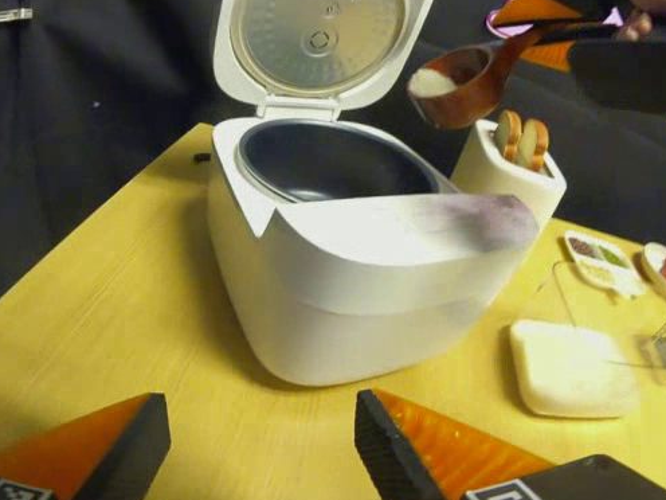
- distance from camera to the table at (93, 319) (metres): 0.362
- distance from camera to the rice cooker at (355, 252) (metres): 0.256
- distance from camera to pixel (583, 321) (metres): 0.535
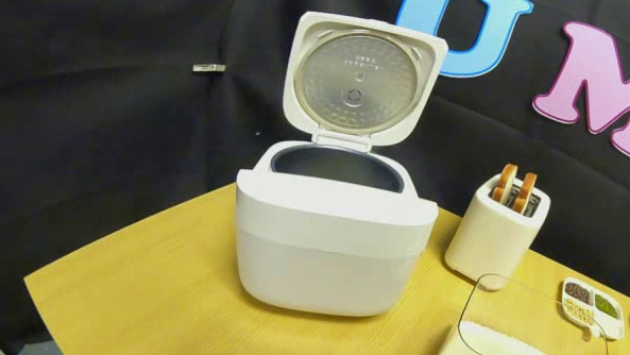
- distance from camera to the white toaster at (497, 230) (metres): 0.473
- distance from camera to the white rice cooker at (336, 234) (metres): 0.342
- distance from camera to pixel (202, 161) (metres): 1.109
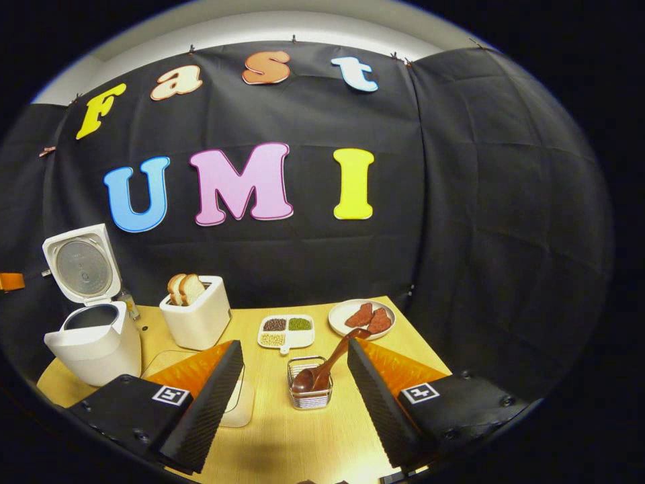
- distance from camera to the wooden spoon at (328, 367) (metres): 0.291
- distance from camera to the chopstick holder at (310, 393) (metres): 0.259
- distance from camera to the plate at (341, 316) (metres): 0.616
